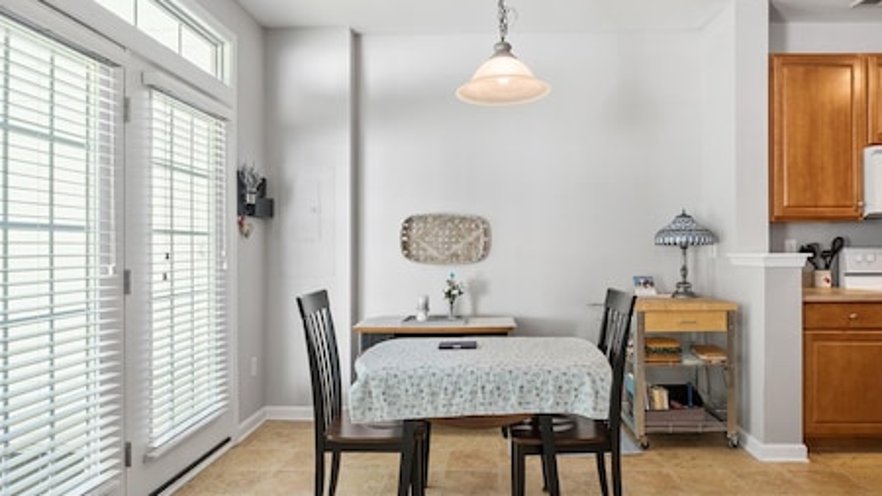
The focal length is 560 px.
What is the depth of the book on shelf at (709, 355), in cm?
352.5
